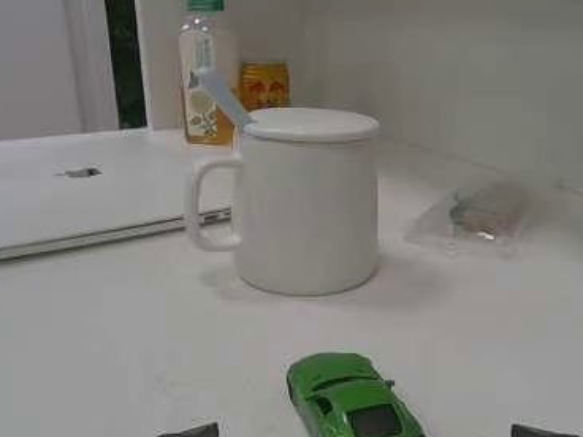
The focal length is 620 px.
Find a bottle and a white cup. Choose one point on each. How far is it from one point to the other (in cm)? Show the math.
Bottle: at (205, 51), depth ≈ 69.6 cm
White cup: at (304, 201), depth ≈ 34.6 cm
Gap across the image ≈ 25.8 cm
Depth gap = 69.6 - 34.6 = 35.0 cm
Distance = sqrt(gap across the image^2 + depth gap^2) = sqrt(25.8^2 + 35.0^2) = 43.5 cm
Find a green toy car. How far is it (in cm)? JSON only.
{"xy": [358, 417], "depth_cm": 22.7}
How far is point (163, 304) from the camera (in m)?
0.358
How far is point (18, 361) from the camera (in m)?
0.302
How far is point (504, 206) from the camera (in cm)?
49.5
